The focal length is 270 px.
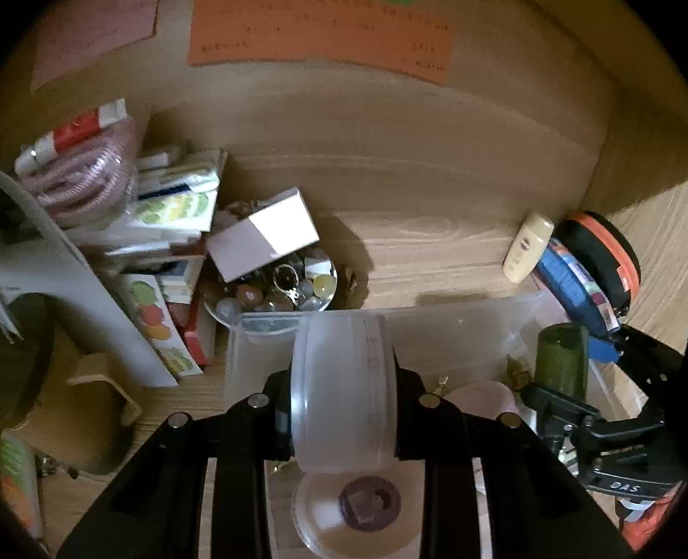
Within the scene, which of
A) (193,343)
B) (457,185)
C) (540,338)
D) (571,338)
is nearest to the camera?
(571,338)

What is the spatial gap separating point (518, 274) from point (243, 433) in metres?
0.369

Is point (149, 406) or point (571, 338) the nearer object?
point (571, 338)

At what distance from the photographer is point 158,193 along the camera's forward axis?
123mm

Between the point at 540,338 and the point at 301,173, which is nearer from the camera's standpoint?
the point at 540,338

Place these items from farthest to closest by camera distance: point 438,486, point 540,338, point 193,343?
point 193,343
point 540,338
point 438,486

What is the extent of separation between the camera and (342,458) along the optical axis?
70mm

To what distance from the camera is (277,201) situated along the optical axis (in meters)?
0.160

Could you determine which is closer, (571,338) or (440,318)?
(571,338)

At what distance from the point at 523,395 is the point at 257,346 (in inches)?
6.85

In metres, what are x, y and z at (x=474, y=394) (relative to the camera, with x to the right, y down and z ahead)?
(0.074, 0.065, 0.132)

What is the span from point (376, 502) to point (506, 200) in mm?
329

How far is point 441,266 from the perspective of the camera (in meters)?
0.328

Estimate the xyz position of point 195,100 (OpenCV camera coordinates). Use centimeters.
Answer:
(-11.0, -13.4, 14.7)

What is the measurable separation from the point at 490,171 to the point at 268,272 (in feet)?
0.815

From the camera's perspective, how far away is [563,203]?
0.299 metres

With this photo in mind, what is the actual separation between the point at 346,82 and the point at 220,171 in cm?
11.6

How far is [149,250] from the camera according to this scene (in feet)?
0.351

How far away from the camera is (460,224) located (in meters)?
0.290

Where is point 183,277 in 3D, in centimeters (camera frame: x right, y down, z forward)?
(-9.1, -0.2, 13.4)

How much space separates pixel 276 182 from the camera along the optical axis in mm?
214

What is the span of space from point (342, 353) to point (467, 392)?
0.310ft

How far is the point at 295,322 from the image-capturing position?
160 millimetres
